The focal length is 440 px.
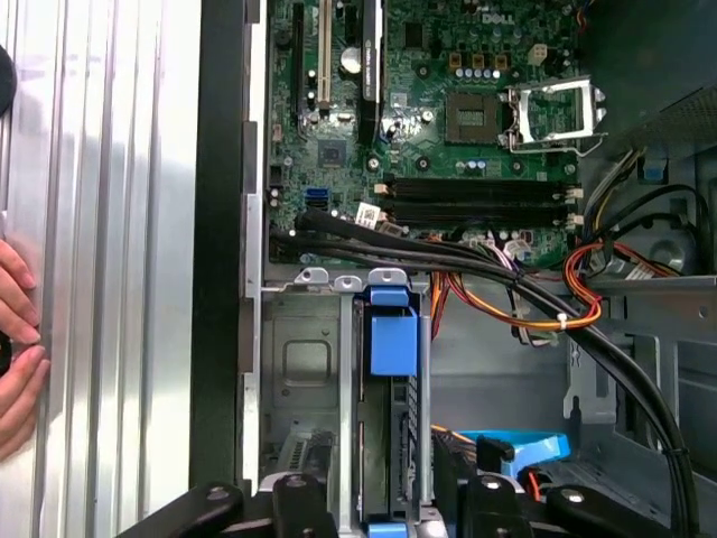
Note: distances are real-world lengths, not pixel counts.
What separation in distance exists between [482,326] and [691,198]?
0.664ft

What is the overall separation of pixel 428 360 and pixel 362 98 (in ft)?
0.556

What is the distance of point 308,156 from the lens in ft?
1.122

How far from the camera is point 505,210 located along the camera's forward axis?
0.340 metres

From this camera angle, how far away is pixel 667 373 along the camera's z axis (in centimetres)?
25.2

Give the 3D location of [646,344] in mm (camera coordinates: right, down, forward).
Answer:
(220, 54, 335)

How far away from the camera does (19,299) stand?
1.081 ft

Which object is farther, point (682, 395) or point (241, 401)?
point (682, 395)

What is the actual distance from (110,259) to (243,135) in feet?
0.741

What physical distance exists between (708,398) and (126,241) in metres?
0.397

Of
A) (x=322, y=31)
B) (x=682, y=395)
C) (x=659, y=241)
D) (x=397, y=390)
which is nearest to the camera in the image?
(x=397, y=390)

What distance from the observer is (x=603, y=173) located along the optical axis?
36.1cm

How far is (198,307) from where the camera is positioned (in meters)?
0.180

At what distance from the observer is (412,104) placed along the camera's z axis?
0.349 metres

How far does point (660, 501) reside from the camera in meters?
0.259

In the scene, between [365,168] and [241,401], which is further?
[365,168]

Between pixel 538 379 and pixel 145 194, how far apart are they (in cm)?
35.2

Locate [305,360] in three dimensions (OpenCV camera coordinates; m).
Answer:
(-0.042, 0.068, 0.350)

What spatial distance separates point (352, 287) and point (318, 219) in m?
0.092

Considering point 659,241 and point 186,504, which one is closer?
point 186,504

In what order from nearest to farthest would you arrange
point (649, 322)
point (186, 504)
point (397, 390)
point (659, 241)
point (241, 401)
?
point (186, 504) → point (241, 401) → point (397, 390) → point (649, 322) → point (659, 241)

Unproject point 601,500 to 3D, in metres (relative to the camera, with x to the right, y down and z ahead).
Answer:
(0.056, 0.052, 0.101)

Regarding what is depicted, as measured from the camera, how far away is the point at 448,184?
1.120 feet
